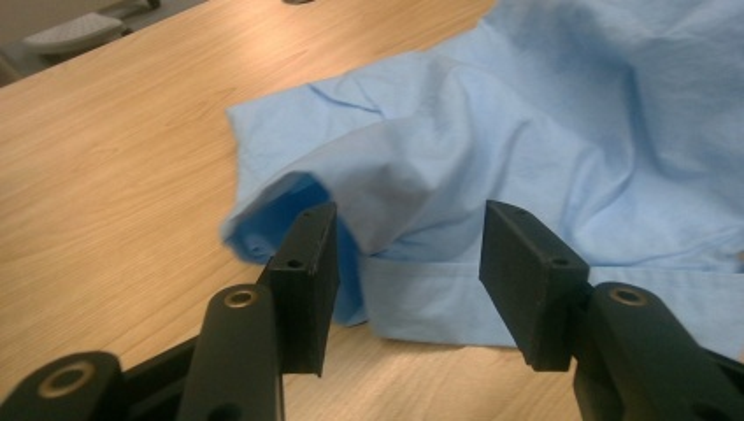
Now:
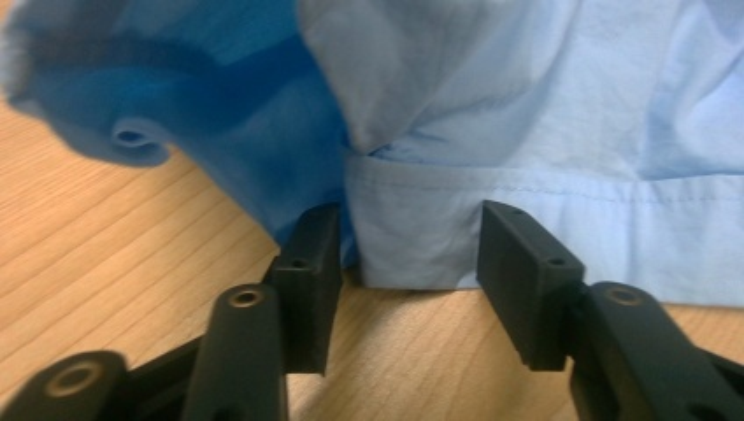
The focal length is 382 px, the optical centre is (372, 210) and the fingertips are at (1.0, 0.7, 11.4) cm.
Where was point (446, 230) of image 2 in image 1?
[422, 302]
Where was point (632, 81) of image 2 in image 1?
[548, 205]
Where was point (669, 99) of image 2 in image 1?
[575, 214]
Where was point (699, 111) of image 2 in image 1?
[594, 222]
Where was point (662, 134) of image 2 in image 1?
[568, 238]
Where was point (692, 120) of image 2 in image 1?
[588, 228]
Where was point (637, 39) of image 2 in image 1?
[550, 178]
